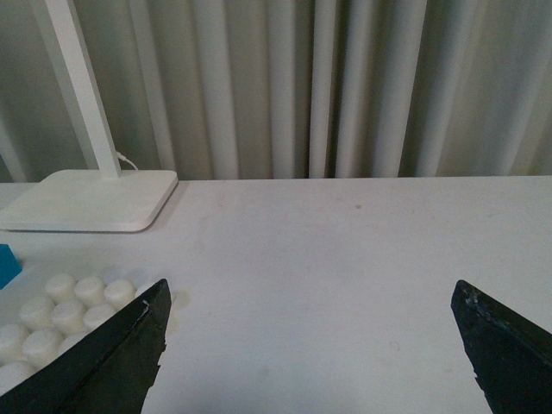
the blue brick at (10, 267) lateral position vs fingertips	left 29 centimetres
fingers to the blue brick at (10, 267) forward along the gripper's pointing direction	21 centimetres
